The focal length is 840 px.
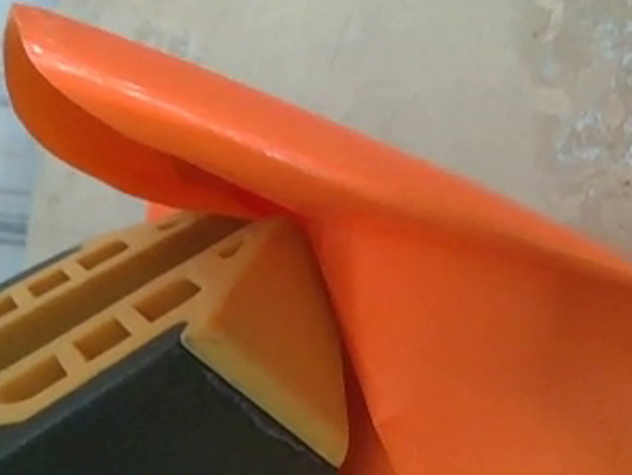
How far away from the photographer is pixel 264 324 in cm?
12.4

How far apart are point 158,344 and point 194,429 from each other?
0.043ft

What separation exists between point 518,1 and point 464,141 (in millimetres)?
56

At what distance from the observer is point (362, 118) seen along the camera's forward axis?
0.379 m

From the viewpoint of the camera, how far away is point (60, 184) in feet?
2.135

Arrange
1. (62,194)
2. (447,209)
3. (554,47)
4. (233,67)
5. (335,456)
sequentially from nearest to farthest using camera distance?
(447,209), (335,456), (554,47), (233,67), (62,194)

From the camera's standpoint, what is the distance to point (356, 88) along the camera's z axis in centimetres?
38.5

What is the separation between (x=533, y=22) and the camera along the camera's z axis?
0.310m

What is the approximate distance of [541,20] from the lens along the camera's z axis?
0.306 metres

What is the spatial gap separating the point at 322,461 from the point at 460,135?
0.226 m

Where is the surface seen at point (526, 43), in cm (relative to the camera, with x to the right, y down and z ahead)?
(7.8, -7.2, 31.2)

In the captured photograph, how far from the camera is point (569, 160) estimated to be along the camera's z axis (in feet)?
0.957

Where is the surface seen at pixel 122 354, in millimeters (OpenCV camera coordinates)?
(-27, 16, 118)

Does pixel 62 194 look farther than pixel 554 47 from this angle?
Yes

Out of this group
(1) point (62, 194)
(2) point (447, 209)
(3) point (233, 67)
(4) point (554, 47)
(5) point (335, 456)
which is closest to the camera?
(2) point (447, 209)

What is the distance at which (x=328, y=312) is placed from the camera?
0.137m

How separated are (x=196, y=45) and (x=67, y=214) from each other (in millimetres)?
202

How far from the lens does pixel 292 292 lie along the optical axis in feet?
0.438

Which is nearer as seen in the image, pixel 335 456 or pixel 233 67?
pixel 335 456

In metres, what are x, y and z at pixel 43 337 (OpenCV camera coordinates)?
(-0.049, 0.018, 0.151)

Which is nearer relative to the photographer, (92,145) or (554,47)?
(92,145)

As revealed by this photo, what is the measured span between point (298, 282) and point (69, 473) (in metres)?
0.046

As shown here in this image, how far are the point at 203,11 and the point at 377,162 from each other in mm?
435
